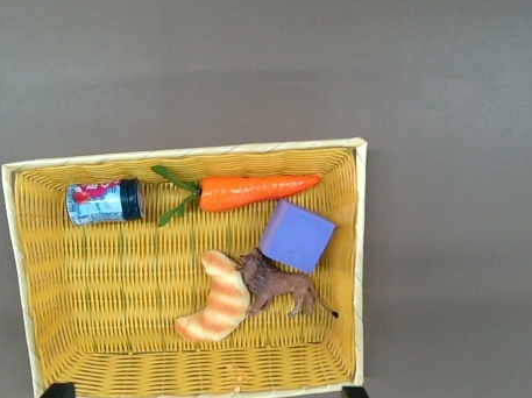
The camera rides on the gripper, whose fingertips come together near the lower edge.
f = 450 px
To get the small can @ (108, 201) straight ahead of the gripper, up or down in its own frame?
up
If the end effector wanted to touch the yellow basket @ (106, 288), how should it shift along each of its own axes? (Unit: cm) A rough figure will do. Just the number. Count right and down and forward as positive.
-16, 6, 40
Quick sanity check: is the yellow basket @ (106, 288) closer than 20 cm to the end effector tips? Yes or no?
no
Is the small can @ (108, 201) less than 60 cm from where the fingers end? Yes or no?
yes
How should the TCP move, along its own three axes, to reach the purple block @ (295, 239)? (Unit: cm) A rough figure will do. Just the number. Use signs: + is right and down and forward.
7, -1, 33
